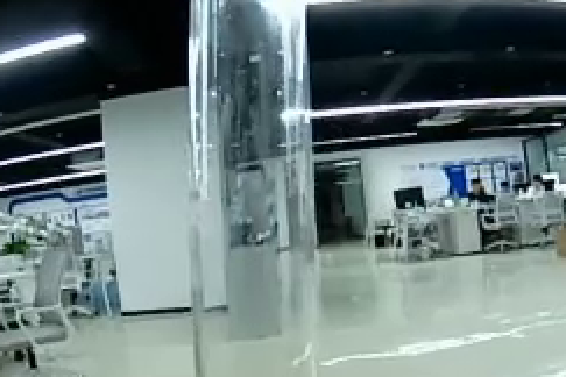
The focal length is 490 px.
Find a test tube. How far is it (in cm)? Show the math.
Position in the image: (255, 287)
Endpoints: (194, 319), (316, 318)
Size in the image = √((316 − 194)² + (319 − 318)²) = 122 px
Real size ≈ 2.2 cm
Distance from the camera = focal length × real size ÷ size in the image = 490 × 2.2 ÷ 122 = 8.8 cm
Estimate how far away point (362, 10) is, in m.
3.872
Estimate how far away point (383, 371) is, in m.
2.701
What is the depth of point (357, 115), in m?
5.309
